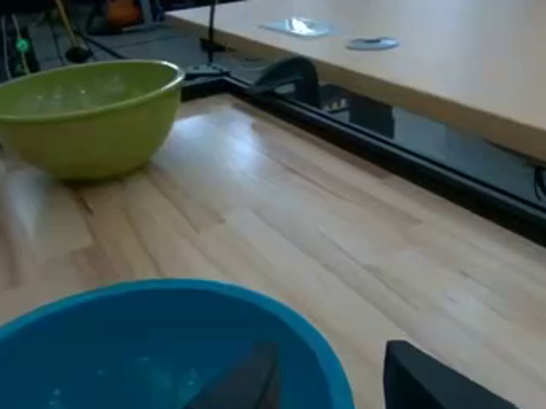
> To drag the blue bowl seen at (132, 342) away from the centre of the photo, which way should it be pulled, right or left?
left
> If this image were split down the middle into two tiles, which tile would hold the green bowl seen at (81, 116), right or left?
left
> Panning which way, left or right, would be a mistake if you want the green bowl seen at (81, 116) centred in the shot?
right
